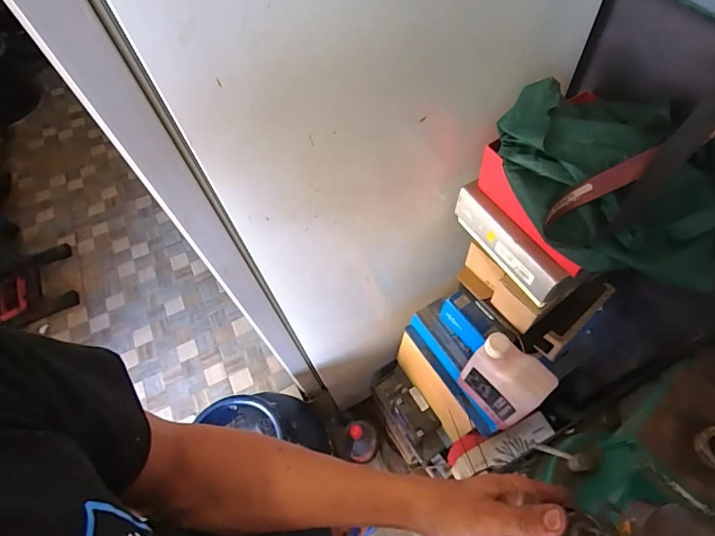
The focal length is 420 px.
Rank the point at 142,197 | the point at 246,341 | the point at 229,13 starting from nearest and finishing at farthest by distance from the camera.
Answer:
the point at 229,13 → the point at 246,341 → the point at 142,197

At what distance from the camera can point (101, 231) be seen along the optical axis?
6.145 feet

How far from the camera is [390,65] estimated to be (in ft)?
1.338

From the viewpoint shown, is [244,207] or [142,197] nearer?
[244,207]

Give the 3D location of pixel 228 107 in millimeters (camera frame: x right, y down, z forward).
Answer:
(-117, -146, 383)

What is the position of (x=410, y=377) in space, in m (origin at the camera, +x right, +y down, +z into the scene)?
(0.139, 0.282, 1.073)

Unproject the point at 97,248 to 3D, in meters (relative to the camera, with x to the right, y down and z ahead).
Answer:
(-1.092, -0.087, 1.837)

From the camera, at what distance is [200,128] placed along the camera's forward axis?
400 mm

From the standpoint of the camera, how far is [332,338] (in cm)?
88.5

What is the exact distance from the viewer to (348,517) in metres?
0.375

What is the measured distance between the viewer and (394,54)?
392 millimetres

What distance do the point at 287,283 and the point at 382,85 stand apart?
0.328m

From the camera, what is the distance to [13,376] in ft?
0.740

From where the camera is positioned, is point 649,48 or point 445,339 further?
point 445,339

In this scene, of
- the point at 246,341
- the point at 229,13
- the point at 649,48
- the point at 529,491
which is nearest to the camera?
the point at 229,13

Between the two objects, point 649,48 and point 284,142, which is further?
point 649,48

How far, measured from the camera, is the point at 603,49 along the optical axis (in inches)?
20.77

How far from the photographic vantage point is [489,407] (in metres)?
0.746

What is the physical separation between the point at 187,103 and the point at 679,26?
553mm

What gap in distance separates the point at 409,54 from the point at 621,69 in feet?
1.060

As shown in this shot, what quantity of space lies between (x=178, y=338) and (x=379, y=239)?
1203mm

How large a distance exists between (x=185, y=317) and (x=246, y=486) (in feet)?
4.488

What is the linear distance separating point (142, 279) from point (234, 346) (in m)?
0.529
